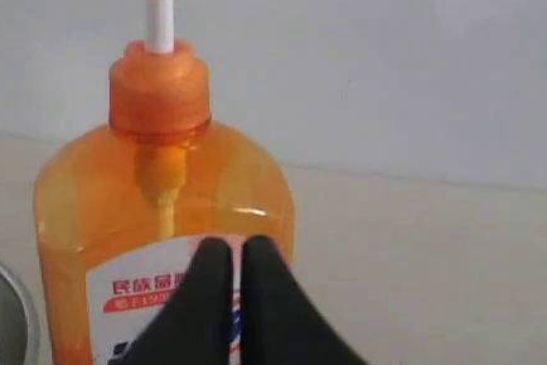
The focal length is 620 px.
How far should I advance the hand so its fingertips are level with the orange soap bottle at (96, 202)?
The forward offset of the orange soap bottle at (96, 202) from the gripper's fingertips along the gripper's pointing direction is 82 mm.
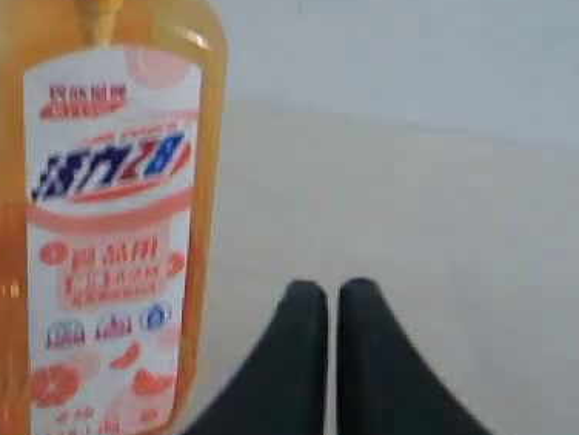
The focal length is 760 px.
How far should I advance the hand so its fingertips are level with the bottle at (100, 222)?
The forward offset of the bottle at (100, 222) from the gripper's fingertips along the gripper's pointing direction is 164 mm.
